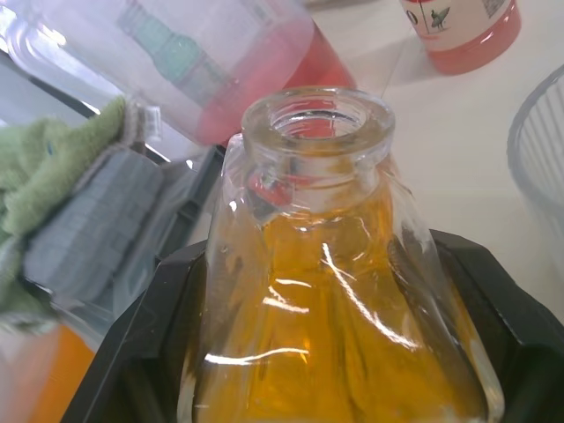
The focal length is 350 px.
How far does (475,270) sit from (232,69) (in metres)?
0.237

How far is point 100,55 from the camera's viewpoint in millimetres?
252

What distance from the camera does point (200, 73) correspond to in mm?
258

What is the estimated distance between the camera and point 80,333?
28.0 centimetres

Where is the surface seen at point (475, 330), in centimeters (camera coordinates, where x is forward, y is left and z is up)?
(6.5, -3.7, -2.3)

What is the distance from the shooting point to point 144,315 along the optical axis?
0.063 meters

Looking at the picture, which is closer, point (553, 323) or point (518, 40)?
point (553, 323)

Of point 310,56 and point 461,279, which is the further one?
point 310,56

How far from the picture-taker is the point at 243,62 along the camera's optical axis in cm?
26.0

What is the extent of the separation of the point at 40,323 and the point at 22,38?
0.741 feet

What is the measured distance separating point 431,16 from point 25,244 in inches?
13.68

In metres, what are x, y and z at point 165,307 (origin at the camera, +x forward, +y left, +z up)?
(0.064, 0.021, -0.018)

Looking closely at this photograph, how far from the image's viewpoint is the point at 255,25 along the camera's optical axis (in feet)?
0.837

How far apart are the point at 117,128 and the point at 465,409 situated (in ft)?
0.942

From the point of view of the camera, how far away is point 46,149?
0.274 m

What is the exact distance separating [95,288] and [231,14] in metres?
0.216

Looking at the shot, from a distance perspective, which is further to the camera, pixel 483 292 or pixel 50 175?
pixel 50 175

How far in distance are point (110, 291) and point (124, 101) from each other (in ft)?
0.484

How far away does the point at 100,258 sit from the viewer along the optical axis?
0.806 ft

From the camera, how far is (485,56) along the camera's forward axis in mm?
240

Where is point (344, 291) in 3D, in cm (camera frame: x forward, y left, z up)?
(7.0, -1.3, -1.6)
